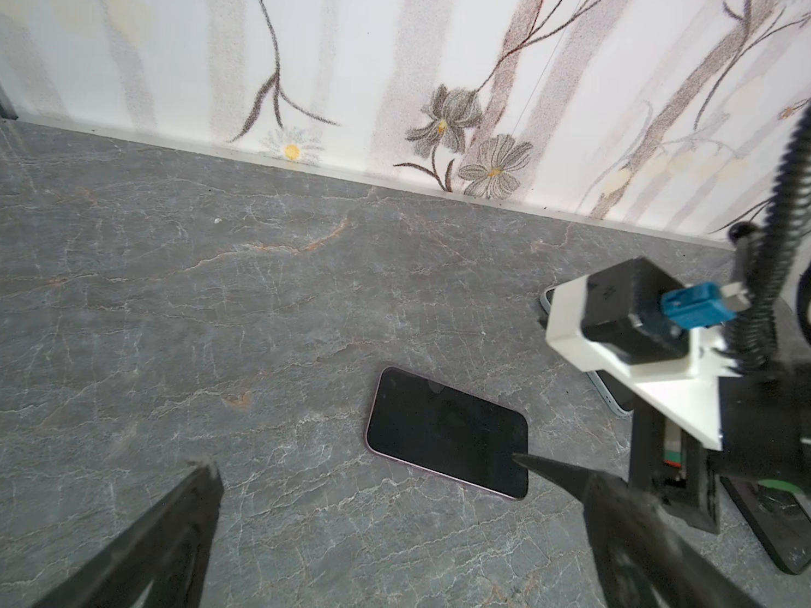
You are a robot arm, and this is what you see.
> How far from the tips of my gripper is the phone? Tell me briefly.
The separation between the fingertips and the phone measures 23.9 cm.
